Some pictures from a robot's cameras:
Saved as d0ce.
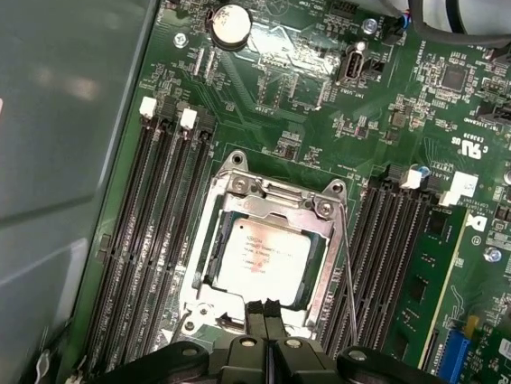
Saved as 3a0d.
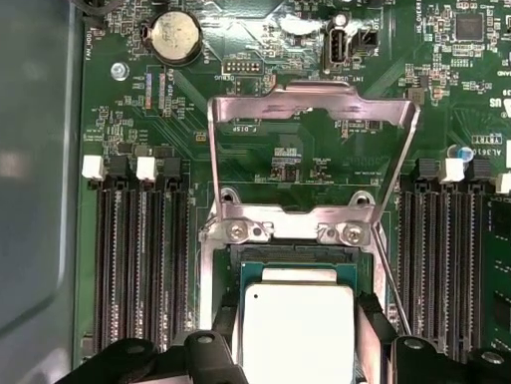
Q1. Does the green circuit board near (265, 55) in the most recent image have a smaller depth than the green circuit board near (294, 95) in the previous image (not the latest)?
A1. Yes.

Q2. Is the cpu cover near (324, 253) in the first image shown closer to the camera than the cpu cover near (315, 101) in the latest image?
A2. No.

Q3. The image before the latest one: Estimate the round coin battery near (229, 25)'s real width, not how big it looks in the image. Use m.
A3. 0.022 metres.

